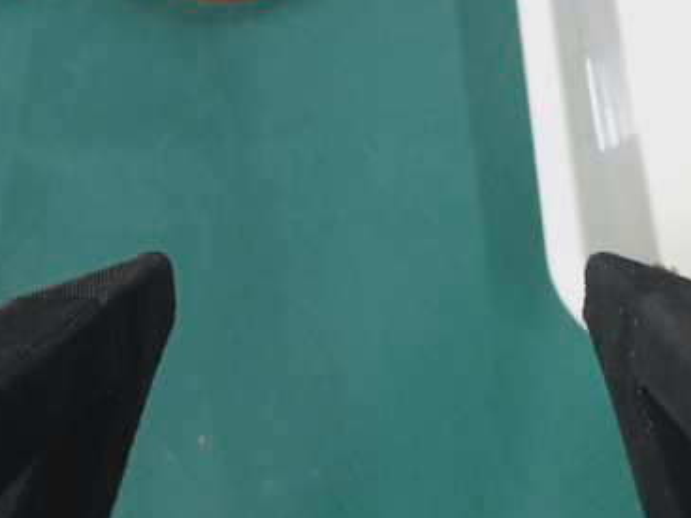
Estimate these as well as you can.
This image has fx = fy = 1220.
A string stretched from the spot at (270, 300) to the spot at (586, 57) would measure thirteen centimetres.
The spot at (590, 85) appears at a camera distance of thirty-eight centimetres.
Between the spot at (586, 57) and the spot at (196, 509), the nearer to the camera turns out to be the spot at (196, 509).
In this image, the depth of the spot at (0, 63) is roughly thirty-nine centimetres.
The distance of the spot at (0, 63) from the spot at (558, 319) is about nineteen centimetres.
